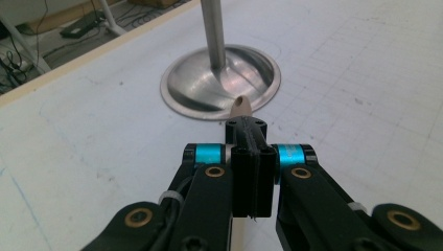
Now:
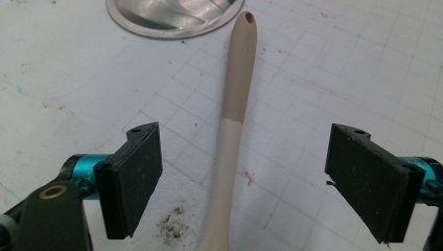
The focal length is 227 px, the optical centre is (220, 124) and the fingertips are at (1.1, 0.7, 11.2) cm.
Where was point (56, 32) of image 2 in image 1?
[118, 109]
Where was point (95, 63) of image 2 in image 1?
[143, 139]
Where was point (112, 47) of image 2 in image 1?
[159, 125]
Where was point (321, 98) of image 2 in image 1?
[355, 193]
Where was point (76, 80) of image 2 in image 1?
[126, 153]
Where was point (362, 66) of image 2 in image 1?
[402, 159]
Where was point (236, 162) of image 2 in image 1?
out of view
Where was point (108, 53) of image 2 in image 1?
[155, 131]
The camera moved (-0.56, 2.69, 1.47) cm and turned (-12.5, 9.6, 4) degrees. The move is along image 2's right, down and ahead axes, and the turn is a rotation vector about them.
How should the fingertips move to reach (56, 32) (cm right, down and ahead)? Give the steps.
Match in image 1: (118, 109)
Lens distortion: small
Without the rotation = (118, 109) rotated by (12.5, -9.6, -4) degrees = (60, 63)
Shift in y = 63 - 32 = 31 px
Pixels from centre = 63 - 124 = -61 px
Depth = (focal length * move down - pixels from centre * move ahead) / shift = (227 * 2.69 - (-61) * 1.47) / 31 = (610.63 - (-89.67)) / 31 = 700.3 / 31 = 22.6 cm
Right of the camera ~ -16.5 cm
Down from the camera ~ -9.2 cm
Offset = (right, down, depth) - fingertips = (-16.5, -9.2, 22.6) - (1.1, 0.7, 11.2) = (-17.6, -9.9, 11.4) cm
Between the fingers? no
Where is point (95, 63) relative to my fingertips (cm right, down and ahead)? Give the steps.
Match in image 1: (143, 139)
Lens distortion: small
Without the rotation = (143, 139) rotated by (12.5, -9.6, -4) degrees = (96, 96)
Shift in y = 96 - 63 = 33 px
Pixels from centre = 96 - 124 = -28 px
Depth = (focal length * move down - pixels from centre * move ahead) / shift = (227 * 2.69 - (-28) * 1.47) / 33 = (610.63 - (-41.16)) / 33 = 651.79 / 33 = 19.8 cm
Right of the camera = (x - centre x) * depth / focal length = (95 - 220) * 19.8 / 227 = -10.9 cm
Down from the camera = (y - centre y) * depth / focal length = (63 - 124) * 19.8 / 227 = -5.3 cm
Offset = (right, down, depth) - fingertips = (-10.9, -5.3, 19.8) - (1.1, 0.7, 11.2) = (-12.0, -6.0, 8.6) cm
Between the fingers? no
